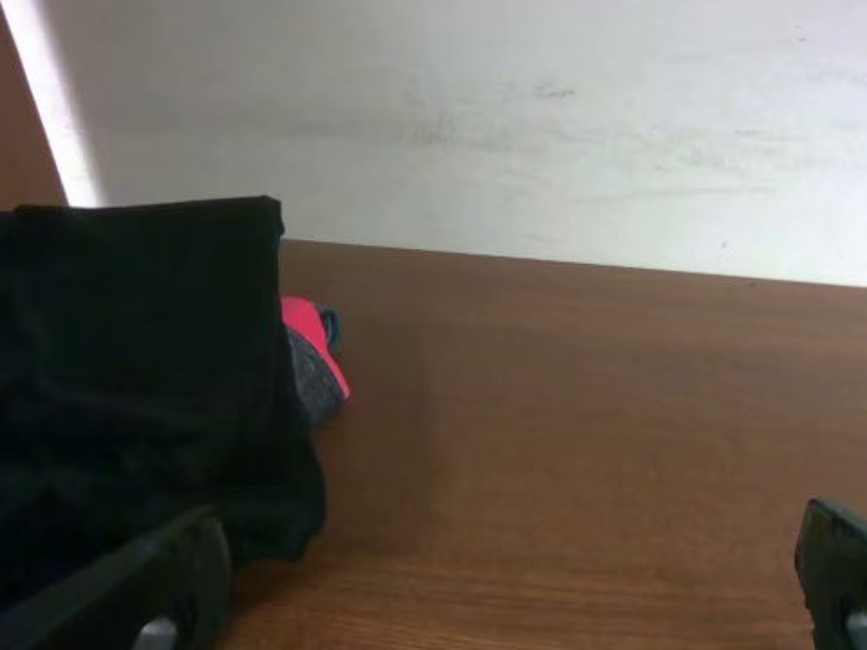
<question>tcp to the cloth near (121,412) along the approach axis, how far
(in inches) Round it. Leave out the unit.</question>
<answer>5</answer>
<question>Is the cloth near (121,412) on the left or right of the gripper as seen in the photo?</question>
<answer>left</answer>
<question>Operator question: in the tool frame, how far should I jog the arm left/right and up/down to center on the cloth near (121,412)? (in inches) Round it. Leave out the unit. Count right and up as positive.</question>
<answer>(-6, -2)</answer>
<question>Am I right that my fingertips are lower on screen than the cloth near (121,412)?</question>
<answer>yes</answer>
